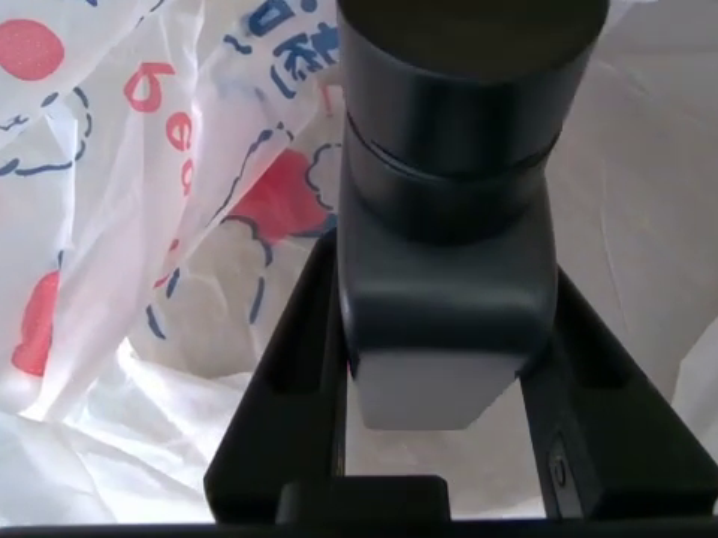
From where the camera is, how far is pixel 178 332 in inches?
7.36

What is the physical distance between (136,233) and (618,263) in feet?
0.554

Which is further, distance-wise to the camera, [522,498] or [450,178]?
[522,498]

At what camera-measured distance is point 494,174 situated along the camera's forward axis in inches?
2.54

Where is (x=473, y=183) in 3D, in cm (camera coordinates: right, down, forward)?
(1.6, -1.2, 6.6)

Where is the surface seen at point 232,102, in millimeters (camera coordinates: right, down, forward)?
(-42, -56, 165)

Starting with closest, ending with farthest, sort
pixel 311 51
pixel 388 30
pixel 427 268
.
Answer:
pixel 388 30 → pixel 427 268 → pixel 311 51

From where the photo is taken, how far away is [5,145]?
0.386 ft

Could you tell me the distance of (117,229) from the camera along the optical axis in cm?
13.8

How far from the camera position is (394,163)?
6.7 centimetres

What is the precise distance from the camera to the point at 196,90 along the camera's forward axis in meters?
0.153

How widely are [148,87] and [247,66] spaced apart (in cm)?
4.0

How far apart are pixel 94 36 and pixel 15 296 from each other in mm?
65

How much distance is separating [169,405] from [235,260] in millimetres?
58

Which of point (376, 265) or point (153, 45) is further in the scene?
point (153, 45)

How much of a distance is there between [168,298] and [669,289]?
0.188 meters

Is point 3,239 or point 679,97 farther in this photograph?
point 679,97

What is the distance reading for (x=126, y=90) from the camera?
0.137 m

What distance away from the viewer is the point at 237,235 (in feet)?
0.631

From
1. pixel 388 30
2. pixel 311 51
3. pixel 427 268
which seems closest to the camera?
pixel 388 30

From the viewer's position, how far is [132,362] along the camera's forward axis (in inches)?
7.04

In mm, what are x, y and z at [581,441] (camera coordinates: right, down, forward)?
(32, 25, 70)

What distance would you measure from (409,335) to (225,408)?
0.123 m
